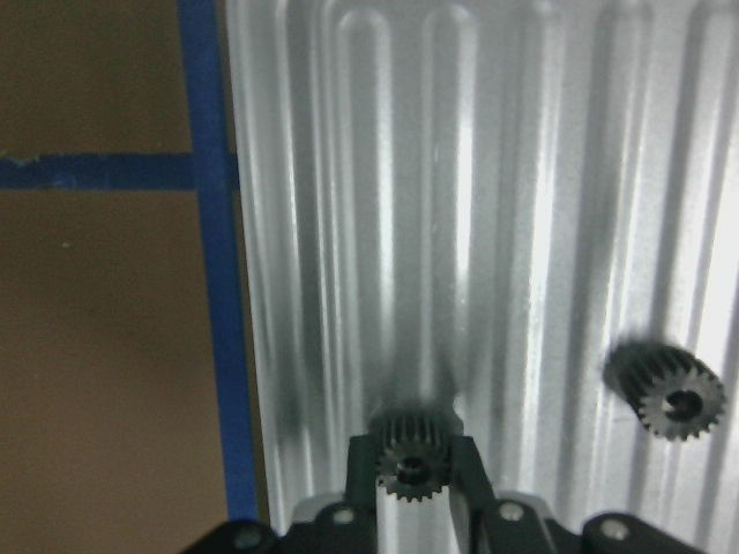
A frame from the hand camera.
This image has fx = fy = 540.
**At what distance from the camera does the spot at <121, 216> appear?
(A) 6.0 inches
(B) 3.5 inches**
A

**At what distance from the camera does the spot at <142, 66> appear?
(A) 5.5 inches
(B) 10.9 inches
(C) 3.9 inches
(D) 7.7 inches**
A

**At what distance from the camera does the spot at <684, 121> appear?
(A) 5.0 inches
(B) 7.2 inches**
A

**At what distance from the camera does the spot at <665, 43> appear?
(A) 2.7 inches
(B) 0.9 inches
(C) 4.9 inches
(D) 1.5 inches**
C

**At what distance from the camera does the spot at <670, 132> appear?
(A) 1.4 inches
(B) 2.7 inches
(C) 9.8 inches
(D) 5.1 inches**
D

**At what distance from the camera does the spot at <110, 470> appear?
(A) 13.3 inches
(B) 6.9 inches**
B

